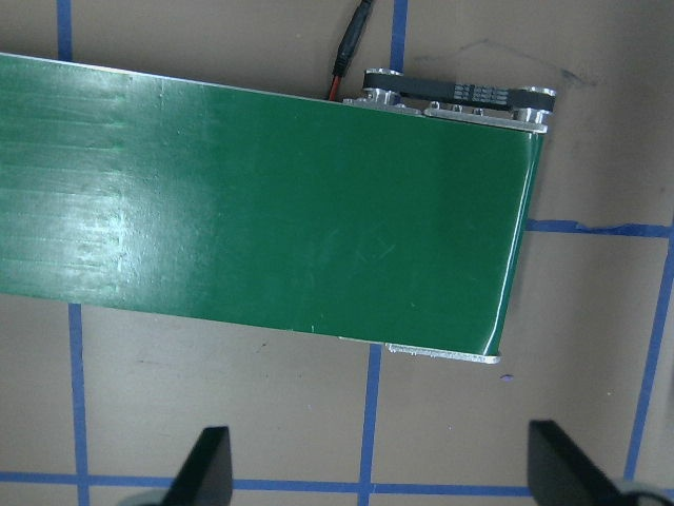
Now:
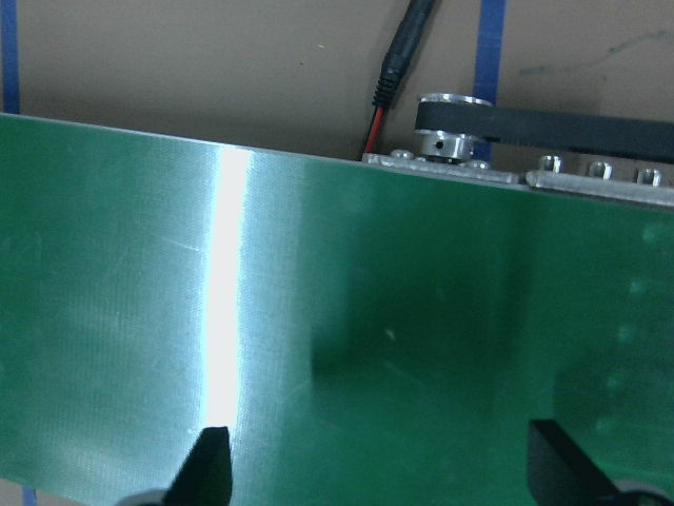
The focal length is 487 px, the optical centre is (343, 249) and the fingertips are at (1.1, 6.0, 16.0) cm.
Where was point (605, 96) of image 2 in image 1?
[459, 73]
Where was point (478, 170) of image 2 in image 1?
[402, 107]
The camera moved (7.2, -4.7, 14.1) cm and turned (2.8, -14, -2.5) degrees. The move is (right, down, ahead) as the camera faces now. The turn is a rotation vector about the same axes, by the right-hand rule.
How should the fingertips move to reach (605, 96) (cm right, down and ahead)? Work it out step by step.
Match in image 1: (459, 73)
Lens distortion: small
Without the rotation = (459, 73) rotated by (-2.8, 14, 2.5) degrees = (600, 92)
Shift in x = 600 − 605 = -5 px, too small to triangulate
Depth ≈ 20.1 cm
Right of the camera = (x − centre x) × depth ÷ focal length = (605 − 343) × 20.1 ÷ 487 = 10.8 cm
Down from the camera = (y − centre y) × depth ÷ focal length = (96 − 249) × 20.1 ÷ 487 = -6.3 cm
From the fingertips = (right, down, depth) − fingertips = (10.8, -6.3, 20.1) − (1.1, 6.0, 16.0) = (9.7, -12.3, 4.1) cm
Between the fingers? no
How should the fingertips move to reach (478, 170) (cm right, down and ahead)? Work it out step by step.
Match in image 1: (402, 107)
Lens distortion: small
Without the rotation = (402, 107) rotated by (-2.8, 14, 2.5) degrees = (533, 130)
Shift in x = 533 − 478 = 55 px
Pixels from centre = 533 − 343 = 190 px
Depth = (focal length × move right − pixels from centre × move ahead) ÷ shift = (487 × 7.2 − 190 × 14.1) ÷ 55 = (3506.4 − 2679) ÷ 55 = 827.4 ÷ 55 = 15.0 cm
Right of the camera = (x − centre x) × depth ÷ focal length = (478 − 343) × 15.0 ÷ 487 = 4.2 cm
Down from the camera = (y − centre y) × depth ÷ focal length = (170 − 249) × 15.0 ÷ 487 = -2.4 cm
From the fingertips = (right, down, depth) − fingertips = (4.2, -2.4, 15.0) − (1.1, 6.0, 16.0) = (3.1, -8.4, -1.0) cm
Between the fingers? no
